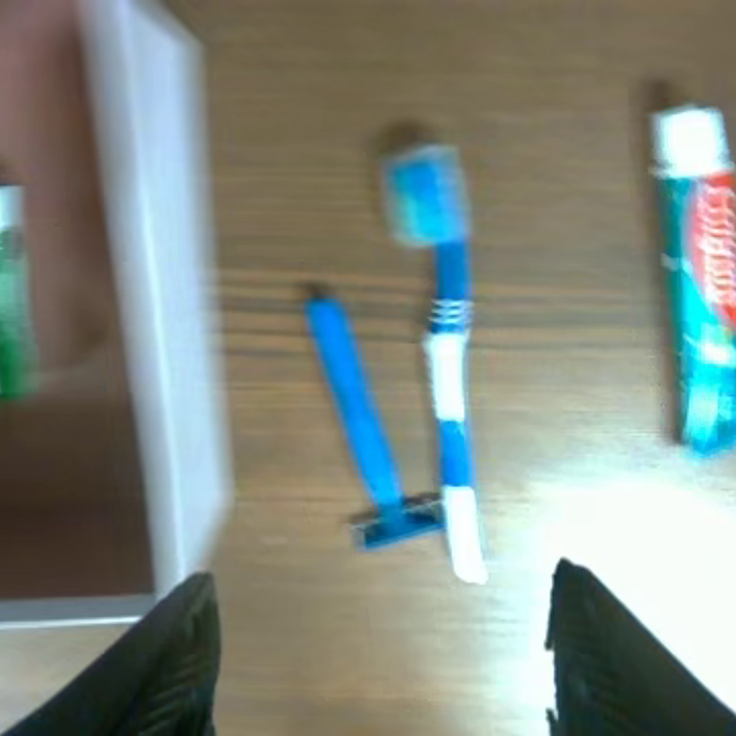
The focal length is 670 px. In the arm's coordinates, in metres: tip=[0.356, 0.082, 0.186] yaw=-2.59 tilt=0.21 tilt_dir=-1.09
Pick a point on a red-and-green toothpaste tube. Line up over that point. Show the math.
Red-and-green toothpaste tube: at (696, 166)
Spot straight below the gripper: (355, 349)
Gap right in the picture: about 0.131 m
Gap up in the picture: about 0.076 m
Picture right, in the arm's axes = (cos(yaw), sin(yaw)) = (cos(-2.59), sin(-2.59)) = (-0.852, -0.524)
Picture up, in the arm's axes = (-sin(yaw), cos(yaw)) = (0.524, -0.852)
Move = gap right * picture right + gap up * picture up = 0.131 * (-0.852, -0.524) + 0.076 * (0.524, -0.852) = (-0.072, -0.133) m
Target = tip + move = (0.356, 0.082) + (-0.072, -0.133) = (0.284, -0.051) m
Distance to move = sqrt((-0.072)^2 + (-0.133)^2) = 0.151 m
Lined up before the move (within 0.02 m)? 0.151 >= 0.02, so no
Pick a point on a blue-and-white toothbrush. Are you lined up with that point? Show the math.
Blue-and-white toothbrush: at (422, 172)
Spot straight below the gripper: (355, 349)
Gap right in the picture: about 0.026 m
Gap up in the picture: about 0.072 m
Picture right, in the arm's axes = (cos(yaw), sin(yaw)) = (cos(-2.59), sin(-2.59)) = (-0.852, -0.524)
Picture up, in the arm's axes = (-sin(yaw), cos(yaw)) = (0.524, -0.852)
Move = gap right * picture right + gap up * picture up = 0.026 * (-0.852, -0.524) + 0.072 * (0.524, -0.852) = (0.016, -0.075) m
Target = tip + move = (0.356, 0.082) + (0.016, -0.075) = (0.372, 0.007) m
Distance to move = sqrt(0.016^2 + (-0.075)^2) = 0.077 m
Lined up (within 0.02 m)? 0.077 >= 0.02, so no
